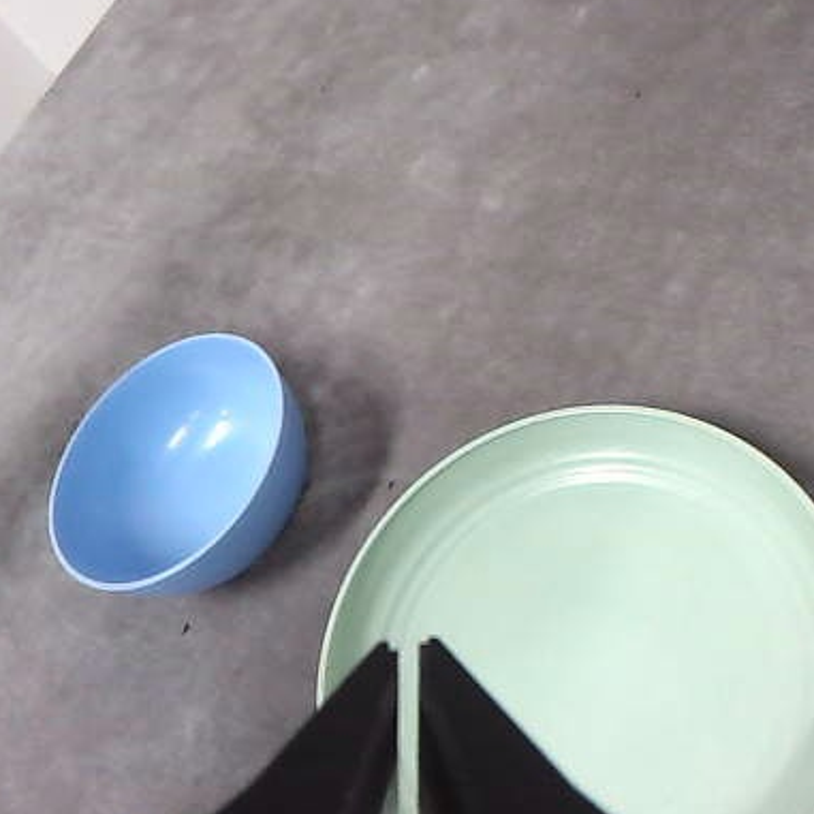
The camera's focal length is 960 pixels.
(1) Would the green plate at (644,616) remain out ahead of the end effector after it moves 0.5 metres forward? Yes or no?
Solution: No
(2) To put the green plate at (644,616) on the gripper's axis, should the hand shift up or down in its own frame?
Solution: Down
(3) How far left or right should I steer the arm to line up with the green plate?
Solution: 0.089 metres to the right
